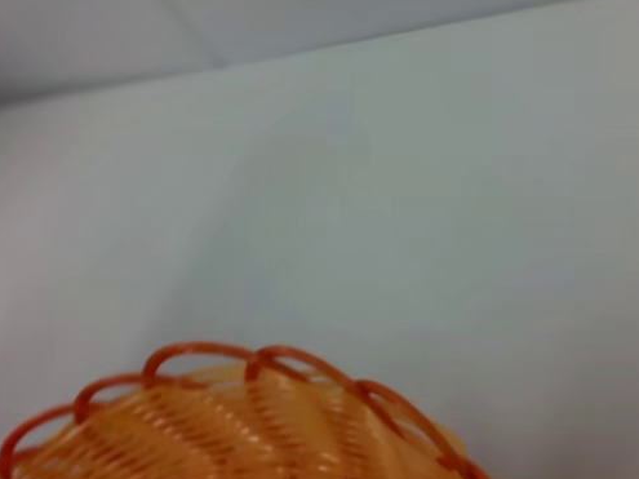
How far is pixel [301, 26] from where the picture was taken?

19.5 inches

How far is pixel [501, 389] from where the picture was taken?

11.6 inches

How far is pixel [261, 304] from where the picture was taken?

16.1 inches

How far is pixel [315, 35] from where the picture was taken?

19.6 inches

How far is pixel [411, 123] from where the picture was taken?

16.5 inches

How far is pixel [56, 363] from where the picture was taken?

19.7 inches

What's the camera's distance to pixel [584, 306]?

11.5 inches

